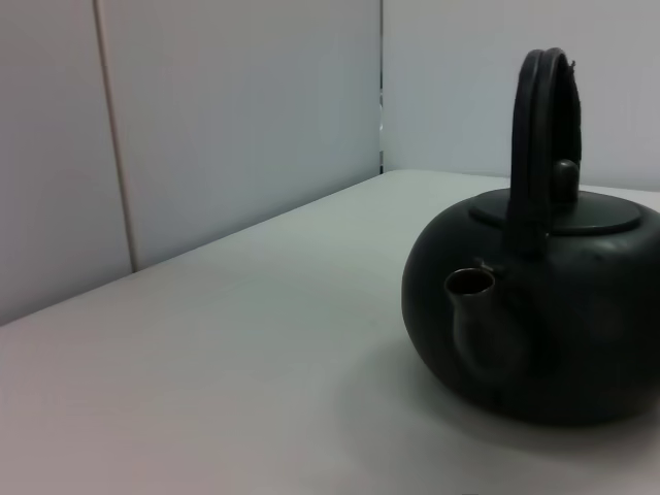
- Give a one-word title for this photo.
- Teapot
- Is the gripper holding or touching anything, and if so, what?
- Nothing that can be seen
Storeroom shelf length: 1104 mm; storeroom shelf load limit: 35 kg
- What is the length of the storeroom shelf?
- 1104 mm
- depth of the teapot near (x=547, y=331)
I need it in m. Reply in plain English.
- About 0.241m.
- What is the distance between the camera and the point at (x=471, y=428) (m)? Reply in plain English.
- Somewhere near 0.277m.
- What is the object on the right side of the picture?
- It is a dark, round teapot with a tall arched handle.
- Which is closer: the point at (x=651, y=128), the handle near (x=536, y=155)? Reply in plain English.
- Looks like the handle near (x=536, y=155).
